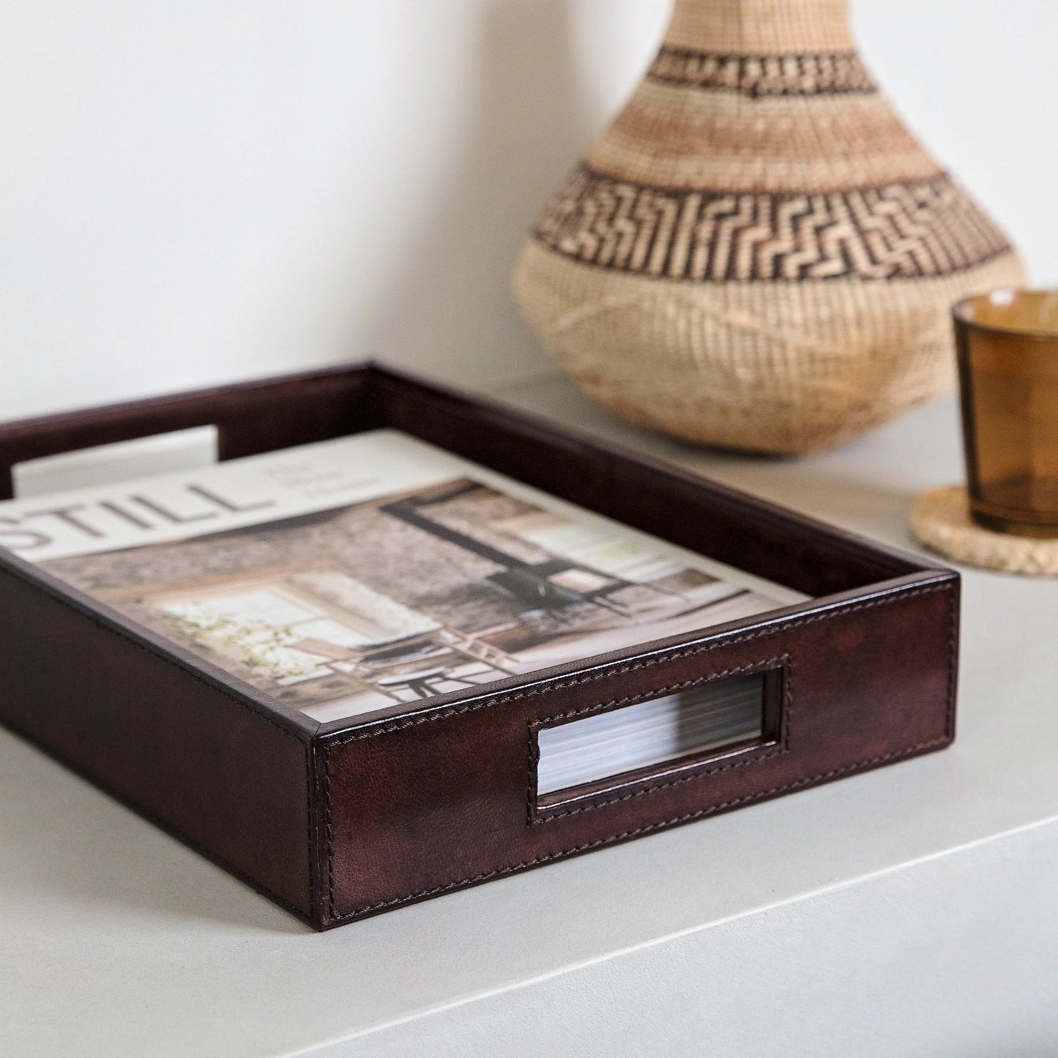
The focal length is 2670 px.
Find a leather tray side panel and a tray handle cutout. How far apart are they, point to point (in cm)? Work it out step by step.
Leather tray side panel: at (487, 765), depth ≈ 89.9 cm
Tray handle cutout: at (656, 736), depth ≈ 95.2 cm
Offset in the image plane ≈ 6.0 cm
Depth offset = 95.2 − 89.9 = 5.3 cm
Distance = √(offset in the image plane² + depth offset²) = √(6.0² + 5.3²) = 8.0 cm
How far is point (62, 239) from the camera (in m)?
1.29
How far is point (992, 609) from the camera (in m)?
1.14
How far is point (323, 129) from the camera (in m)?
1.36
